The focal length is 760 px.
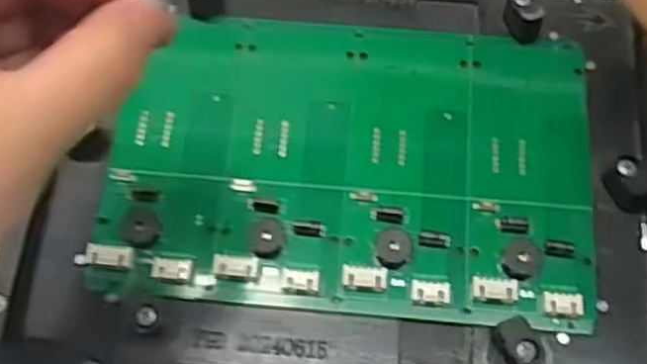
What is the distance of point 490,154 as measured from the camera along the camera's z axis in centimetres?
29.0

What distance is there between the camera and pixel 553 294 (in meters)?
0.263

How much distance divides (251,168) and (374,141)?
1.90 inches

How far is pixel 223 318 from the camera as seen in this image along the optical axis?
0.266 meters

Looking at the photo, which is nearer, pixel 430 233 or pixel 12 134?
pixel 12 134

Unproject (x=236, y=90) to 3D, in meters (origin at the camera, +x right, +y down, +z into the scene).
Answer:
(-0.035, -0.037, 0.303)

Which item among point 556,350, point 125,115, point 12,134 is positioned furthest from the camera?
point 125,115

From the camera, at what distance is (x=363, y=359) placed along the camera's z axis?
261 mm

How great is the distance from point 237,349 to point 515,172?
0.122 meters

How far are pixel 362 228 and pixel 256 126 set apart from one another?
0.195ft

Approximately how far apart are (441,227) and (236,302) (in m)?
0.079

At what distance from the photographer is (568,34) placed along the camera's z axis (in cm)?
31.5

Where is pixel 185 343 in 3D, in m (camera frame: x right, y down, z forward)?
(-0.048, 0.056, 0.261)

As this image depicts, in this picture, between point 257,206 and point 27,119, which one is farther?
point 257,206

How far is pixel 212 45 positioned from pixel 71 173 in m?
0.085

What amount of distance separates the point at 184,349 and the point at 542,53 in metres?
0.183

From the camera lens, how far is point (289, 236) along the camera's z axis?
0.276m

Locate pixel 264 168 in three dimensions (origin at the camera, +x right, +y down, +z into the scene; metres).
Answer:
(-0.023, -0.005, 0.290)

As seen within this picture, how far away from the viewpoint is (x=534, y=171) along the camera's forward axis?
28.6 centimetres

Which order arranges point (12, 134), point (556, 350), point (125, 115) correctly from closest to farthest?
point (12, 134) < point (556, 350) < point (125, 115)

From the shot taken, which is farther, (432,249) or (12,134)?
(432,249)

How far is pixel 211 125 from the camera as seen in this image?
0.298 metres

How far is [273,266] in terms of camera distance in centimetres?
27.3
